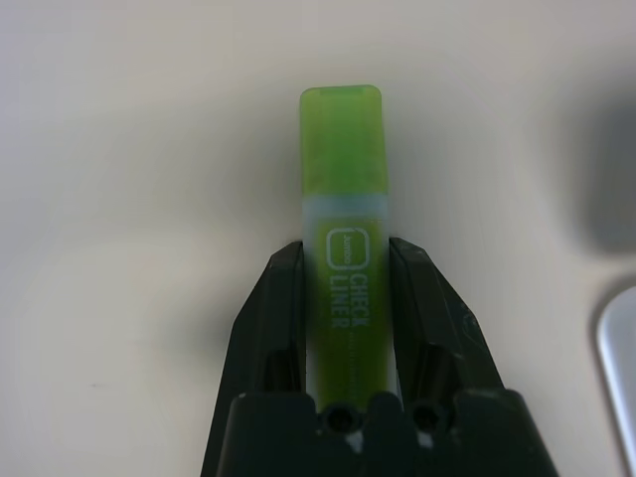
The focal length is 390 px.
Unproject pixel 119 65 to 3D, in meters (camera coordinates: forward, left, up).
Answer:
(0.138, 0.071, 0.063)

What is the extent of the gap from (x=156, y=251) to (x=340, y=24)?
3.99 inches

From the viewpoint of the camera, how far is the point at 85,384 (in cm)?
12.1

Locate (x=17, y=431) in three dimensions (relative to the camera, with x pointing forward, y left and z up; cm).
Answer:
(11.9, 9.2, -5.8)

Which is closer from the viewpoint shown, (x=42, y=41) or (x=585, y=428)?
(x=585, y=428)

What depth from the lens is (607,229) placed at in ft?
0.401

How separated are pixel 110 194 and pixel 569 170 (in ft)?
0.497

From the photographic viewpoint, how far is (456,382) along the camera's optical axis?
0.230 feet

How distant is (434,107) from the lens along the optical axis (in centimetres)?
13.2

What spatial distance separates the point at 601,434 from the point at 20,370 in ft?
0.579

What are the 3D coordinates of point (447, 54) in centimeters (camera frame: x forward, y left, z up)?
(13.5, -4.5, 6.5)

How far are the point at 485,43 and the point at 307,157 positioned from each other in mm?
82

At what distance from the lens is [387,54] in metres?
0.136

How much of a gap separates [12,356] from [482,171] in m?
0.162

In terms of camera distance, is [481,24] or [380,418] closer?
[380,418]

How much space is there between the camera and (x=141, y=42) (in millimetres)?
139

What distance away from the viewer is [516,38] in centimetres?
13.5

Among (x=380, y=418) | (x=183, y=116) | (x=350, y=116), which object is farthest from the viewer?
(x=183, y=116)

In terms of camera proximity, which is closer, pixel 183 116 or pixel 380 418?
pixel 380 418

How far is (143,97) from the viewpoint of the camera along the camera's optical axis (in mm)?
136

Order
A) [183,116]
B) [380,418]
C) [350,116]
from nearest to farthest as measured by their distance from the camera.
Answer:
1. [380,418]
2. [350,116]
3. [183,116]

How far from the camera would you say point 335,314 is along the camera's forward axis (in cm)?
10.1

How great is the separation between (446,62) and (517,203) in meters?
0.054
